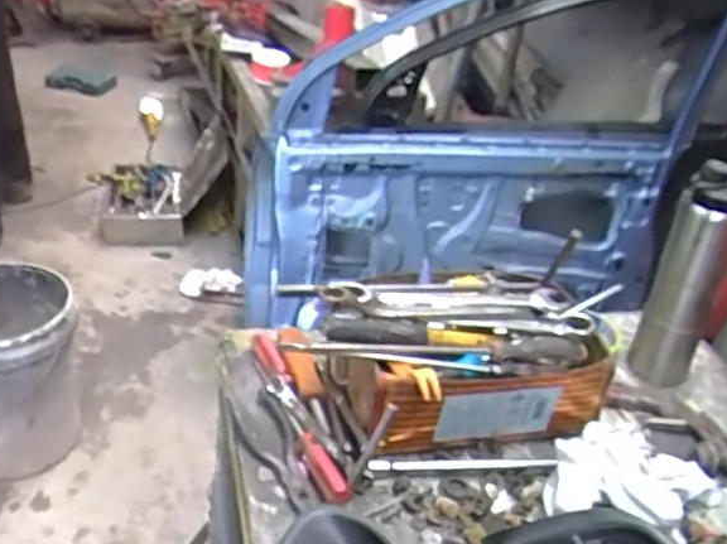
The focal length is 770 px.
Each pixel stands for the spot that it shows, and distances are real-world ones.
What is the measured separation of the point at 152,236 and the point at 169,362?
53.3cm

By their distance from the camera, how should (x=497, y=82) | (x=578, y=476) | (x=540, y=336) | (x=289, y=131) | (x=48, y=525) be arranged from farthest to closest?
(x=497, y=82) → (x=289, y=131) → (x=48, y=525) → (x=540, y=336) → (x=578, y=476)

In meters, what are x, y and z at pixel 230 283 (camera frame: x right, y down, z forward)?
(-0.374, 0.032, 2.179)

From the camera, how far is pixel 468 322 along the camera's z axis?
764 mm

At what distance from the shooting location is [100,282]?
2.229 m

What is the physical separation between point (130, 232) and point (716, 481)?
6.362 feet

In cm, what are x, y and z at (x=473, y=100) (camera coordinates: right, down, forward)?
(38.0, -59.0, 266.8)

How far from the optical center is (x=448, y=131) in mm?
1735

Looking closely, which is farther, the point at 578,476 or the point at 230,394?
the point at 230,394

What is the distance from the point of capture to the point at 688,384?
0.875m

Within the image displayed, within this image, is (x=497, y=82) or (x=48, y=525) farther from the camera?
(x=497, y=82)

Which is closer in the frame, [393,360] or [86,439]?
[393,360]

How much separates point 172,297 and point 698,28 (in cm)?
153.7

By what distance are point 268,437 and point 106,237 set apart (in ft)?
5.865

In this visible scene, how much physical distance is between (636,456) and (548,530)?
6.18 inches

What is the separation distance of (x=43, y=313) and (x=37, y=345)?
0.243m

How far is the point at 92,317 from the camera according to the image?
208.9 cm

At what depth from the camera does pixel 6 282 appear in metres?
1.649

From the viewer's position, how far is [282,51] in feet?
7.651

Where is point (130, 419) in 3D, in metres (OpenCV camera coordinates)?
(-0.535, 0.339, 1.780)

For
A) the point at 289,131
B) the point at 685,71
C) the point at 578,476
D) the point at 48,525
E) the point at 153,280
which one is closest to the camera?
the point at 578,476

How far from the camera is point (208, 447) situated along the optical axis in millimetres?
1691

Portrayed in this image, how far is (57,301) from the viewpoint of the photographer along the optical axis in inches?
66.76
